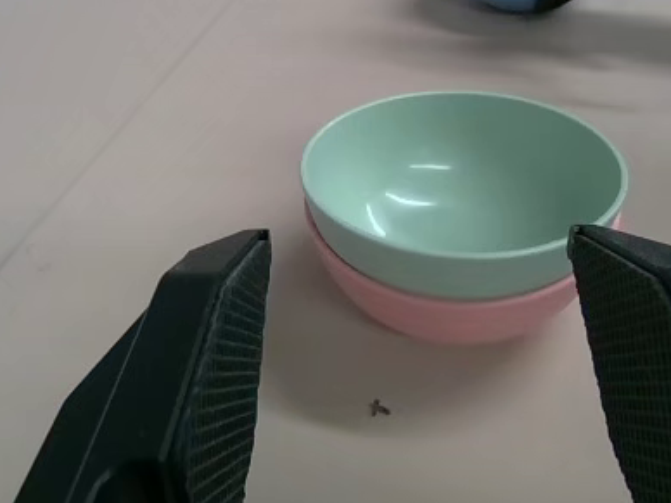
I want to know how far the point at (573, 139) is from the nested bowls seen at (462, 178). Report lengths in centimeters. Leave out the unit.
6.4
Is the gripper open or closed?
The gripper is open.
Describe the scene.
Two bowls, a pale green one nested inside a pink one, sit on a light, plain surface between dark ridged gripper fingers. A small dark cross-shaped mark is on the surface in front of them. Part of a blue and black object is visible at the top edge.
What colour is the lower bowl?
The lower bowl is pink.
